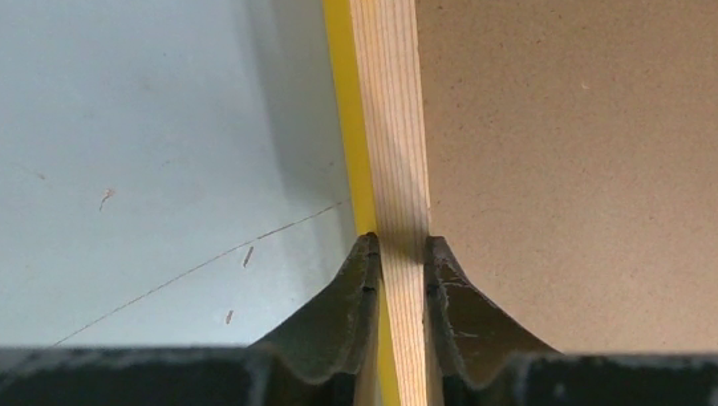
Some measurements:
> Camera distance of the spot at pixel 616,254? (in centimetres)
The distance between the camera and the spot at pixel 616,254 comes out to 20.2 centimeters.
> Next: depth of the spot at pixel 568,23 minus depth of the rail @ 388,57. (in centimetres)
Behind the rail @ 388,57, at a greater camera distance, sits the spot at pixel 568,23, by 2.8 centimeters.
> From where the camera sits, does the spot at pixel 433,283 lie nearer than the spot at pixel 390,143? Reply YES or NO.
YES.
> Estimate depth: the spot at pixel 483,193. (in centimetres)
The distance between the camera and the spot at pixel 483,193 comes out to 17.0 centimeters.
> How far is the spot at pixel 151,336 from me, looking through this camera? (in centimetres)
Looking through the camera, the spot at pixel 151,336 is about 15.7 centimeters away.
> What's the distance to the spot at pixel 713,11 from the camera position? (in centimetres)
From where the picture was taken, the spot at pixel 713,11 is about 17.2 centimeters away.
